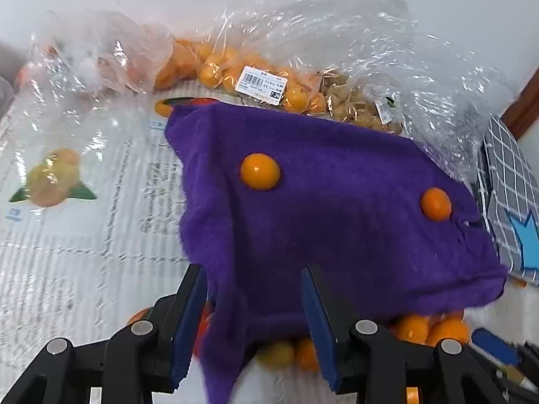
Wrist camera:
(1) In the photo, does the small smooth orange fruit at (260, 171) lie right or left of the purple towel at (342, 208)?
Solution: left
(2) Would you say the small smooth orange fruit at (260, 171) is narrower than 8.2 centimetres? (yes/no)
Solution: yes
